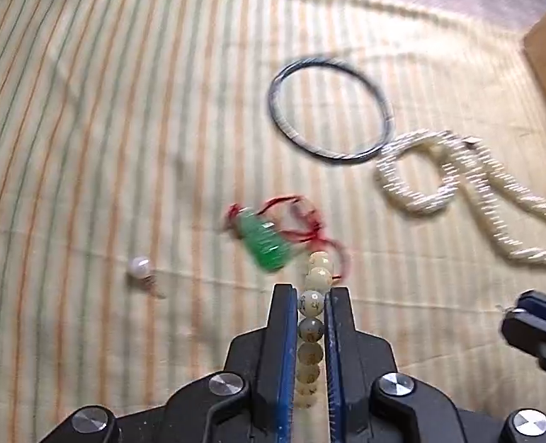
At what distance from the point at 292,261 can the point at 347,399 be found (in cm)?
11.8

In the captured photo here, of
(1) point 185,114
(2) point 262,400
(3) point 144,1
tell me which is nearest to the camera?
(2) point 262,400

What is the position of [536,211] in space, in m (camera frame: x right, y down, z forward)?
(0.168, -0.004, 0.243)

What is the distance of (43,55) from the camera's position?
0.198m

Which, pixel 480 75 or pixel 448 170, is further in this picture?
pixel 480 75

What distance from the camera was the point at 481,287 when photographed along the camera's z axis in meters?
0.211

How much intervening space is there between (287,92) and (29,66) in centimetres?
14.3

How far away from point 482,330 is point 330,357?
14.8 cm

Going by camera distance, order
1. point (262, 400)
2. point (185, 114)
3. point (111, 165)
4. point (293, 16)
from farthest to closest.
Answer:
point (293, 16)
point (185, 114)
point (111, 165)
point (262, 400)

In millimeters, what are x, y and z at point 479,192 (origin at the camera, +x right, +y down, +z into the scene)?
(116, -15, 226)

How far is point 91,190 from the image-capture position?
0.594 ft

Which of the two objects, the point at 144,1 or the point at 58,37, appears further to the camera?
the point at 144,1

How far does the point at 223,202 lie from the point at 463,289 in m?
0.128

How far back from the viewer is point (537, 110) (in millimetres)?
285

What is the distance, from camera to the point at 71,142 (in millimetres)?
187

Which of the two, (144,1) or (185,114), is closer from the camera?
(185,114)

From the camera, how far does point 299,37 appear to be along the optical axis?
24.9 centimetres

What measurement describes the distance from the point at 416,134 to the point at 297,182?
3.17 inches

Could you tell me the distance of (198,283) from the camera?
0.180 metres

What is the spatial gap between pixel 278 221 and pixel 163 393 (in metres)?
0.092

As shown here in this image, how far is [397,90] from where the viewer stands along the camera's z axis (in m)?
0.252

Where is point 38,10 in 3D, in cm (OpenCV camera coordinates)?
(-14.0, -11.9, 20.7)

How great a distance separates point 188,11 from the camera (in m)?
0.234
